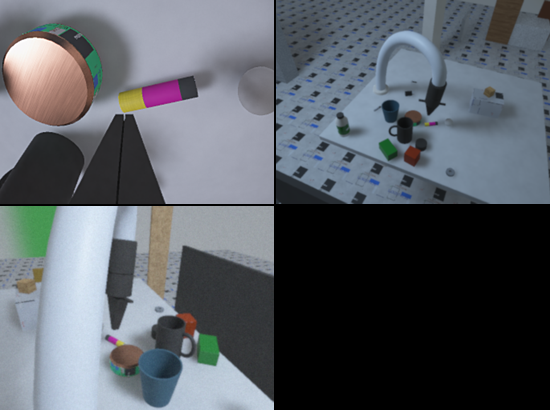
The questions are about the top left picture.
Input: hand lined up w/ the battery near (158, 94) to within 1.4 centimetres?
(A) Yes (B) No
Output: B
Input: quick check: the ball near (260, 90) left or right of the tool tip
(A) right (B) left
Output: A
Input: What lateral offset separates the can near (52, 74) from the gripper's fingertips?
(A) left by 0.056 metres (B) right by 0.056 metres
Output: A
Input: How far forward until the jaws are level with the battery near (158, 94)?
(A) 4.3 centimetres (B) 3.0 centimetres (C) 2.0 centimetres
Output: A
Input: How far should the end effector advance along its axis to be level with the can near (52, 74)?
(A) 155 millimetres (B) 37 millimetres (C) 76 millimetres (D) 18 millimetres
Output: B
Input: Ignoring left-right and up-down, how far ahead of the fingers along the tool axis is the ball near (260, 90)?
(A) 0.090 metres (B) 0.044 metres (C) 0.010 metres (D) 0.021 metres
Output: D
